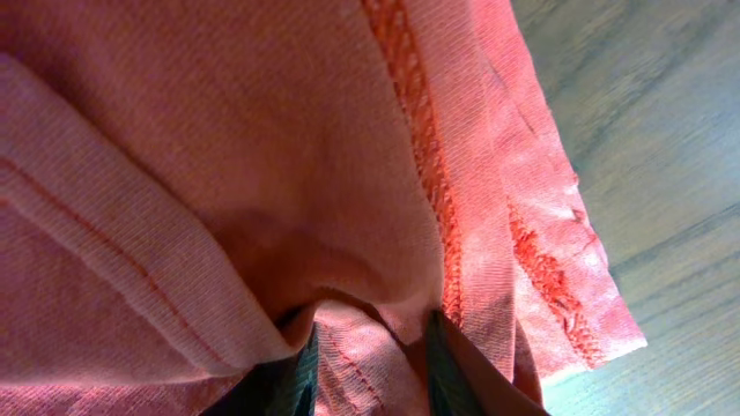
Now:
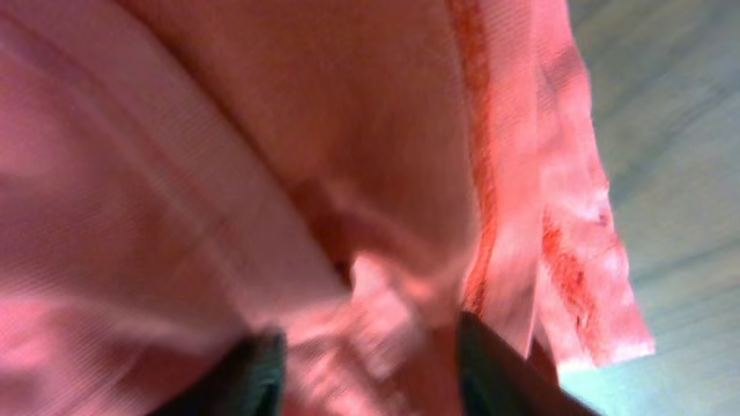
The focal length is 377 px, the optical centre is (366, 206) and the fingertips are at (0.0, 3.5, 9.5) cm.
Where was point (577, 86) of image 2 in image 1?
[526, 74]
